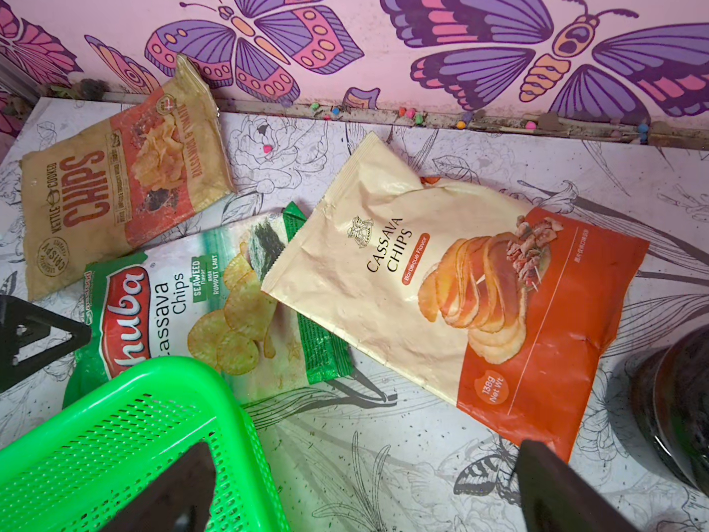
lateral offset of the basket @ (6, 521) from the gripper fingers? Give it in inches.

12.3 inches left

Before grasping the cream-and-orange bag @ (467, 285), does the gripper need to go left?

no

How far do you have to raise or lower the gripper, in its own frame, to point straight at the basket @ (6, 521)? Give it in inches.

8.8 inches down

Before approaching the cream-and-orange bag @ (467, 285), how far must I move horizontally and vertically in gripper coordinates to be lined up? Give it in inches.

3.5 inches right; 2.4 inches down

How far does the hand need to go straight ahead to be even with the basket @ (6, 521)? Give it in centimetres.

approx. 10.6 centimetres

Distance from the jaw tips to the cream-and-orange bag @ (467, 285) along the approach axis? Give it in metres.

approx. 0.207 metres

